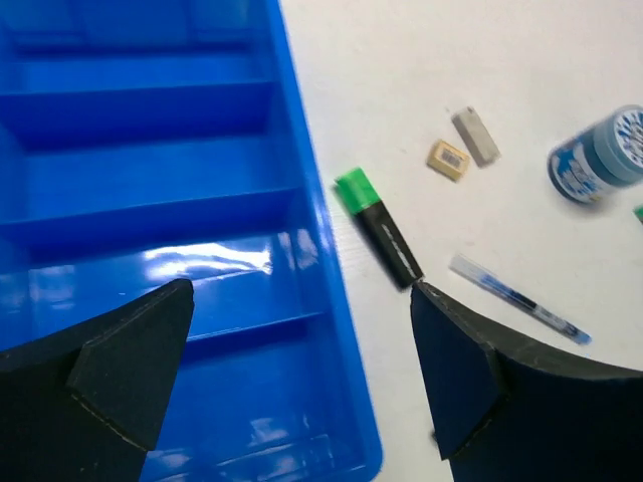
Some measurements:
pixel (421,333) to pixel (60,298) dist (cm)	24.2
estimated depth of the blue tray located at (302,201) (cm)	24.6
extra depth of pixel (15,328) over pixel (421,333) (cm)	9.7
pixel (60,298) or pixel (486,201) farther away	pixel (486,201)
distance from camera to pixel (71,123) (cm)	26.8
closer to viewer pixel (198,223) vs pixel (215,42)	pixel (198,223)
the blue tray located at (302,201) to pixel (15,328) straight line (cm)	18.6
